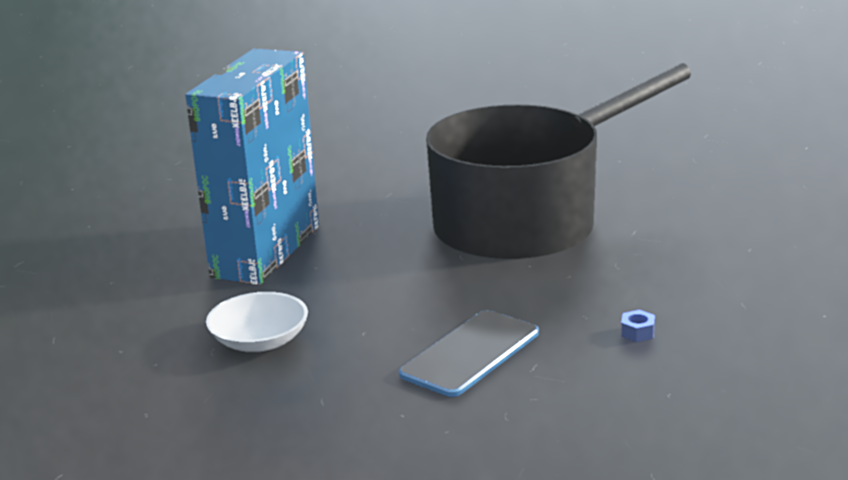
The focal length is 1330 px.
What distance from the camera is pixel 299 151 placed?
155.1 cm

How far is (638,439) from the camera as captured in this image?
3.906 feet

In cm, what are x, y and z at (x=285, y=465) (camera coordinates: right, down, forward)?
(-12.3, 20.0, 118.1)

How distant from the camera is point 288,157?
1525 millimetres

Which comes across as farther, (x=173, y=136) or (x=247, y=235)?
(x=173, y=136)

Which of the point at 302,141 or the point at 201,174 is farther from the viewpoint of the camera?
the point at 302,141

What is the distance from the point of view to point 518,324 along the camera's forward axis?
1.370 metres

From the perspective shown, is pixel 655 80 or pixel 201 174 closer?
pixel 201 174

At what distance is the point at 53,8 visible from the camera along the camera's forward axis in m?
2.581

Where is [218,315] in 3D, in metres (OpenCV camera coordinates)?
(-0.215, 0.079, 1.392)

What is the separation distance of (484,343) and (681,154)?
56.4 cm

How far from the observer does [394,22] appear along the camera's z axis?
93.98 inches

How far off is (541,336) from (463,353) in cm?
9.1

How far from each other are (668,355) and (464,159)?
0.446 metres

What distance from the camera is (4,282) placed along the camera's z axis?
1531 mm

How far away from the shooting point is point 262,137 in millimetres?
1459

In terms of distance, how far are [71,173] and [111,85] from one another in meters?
0.365

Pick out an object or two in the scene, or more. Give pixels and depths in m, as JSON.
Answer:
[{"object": "nut", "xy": [637, 326], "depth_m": 1.337}, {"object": "bowl", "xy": [257, 321], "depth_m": 1.409}]
